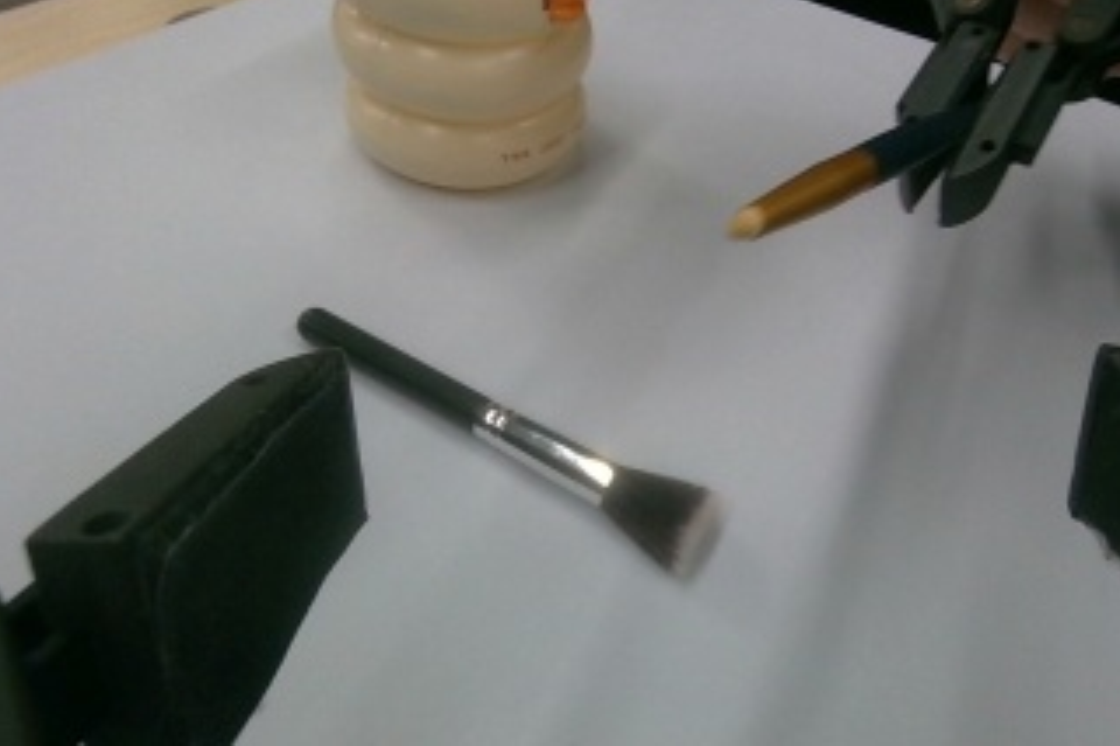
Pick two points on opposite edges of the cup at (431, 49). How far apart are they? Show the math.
Actual span: about 9.5 cm
Edges: (337, 49), (589, 49)
Span in pixels = 589 - 337 = 252 px
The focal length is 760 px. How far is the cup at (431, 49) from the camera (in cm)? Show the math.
Distance = focal length * actual span / span in pixels = 760 * 9.5 / 252 = 28.7 cm
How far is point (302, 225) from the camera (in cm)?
28.9
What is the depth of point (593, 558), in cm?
21.3
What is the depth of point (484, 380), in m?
0.250
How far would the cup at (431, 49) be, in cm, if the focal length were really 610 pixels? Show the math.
Distance = focal length * actual span / span in pixels = 610 * 9.5 / 252 = 23.0 cm
